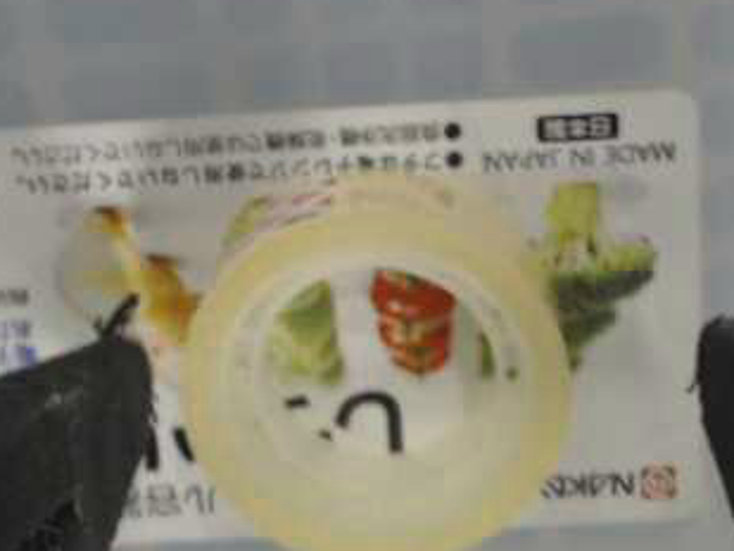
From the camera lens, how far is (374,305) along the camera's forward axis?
17.0 centimetres

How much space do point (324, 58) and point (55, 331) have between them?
45mm

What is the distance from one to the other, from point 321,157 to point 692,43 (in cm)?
4.2

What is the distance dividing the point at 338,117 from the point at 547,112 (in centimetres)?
2.3

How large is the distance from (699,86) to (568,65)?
0.047 feet

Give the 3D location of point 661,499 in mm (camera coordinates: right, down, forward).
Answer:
(35, 26, 176)

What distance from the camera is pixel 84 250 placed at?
0.172 m

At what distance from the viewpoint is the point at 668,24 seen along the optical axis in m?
0.159

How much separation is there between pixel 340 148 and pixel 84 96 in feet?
0.092

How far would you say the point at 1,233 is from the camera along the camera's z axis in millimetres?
171

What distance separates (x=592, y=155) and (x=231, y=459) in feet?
0.170

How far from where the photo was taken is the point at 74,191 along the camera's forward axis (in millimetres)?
170

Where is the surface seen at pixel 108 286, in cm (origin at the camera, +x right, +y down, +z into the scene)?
(-2.9, 0.1, 17.3)

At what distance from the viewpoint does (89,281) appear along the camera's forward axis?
17.3 cm

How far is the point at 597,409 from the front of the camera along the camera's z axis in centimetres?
17.3

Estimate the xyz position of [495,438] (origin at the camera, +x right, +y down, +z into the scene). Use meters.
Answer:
(0.014, 0.018, 0.168)

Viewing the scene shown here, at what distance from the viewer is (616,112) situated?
16.2 cm

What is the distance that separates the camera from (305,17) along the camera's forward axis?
0.529 feet
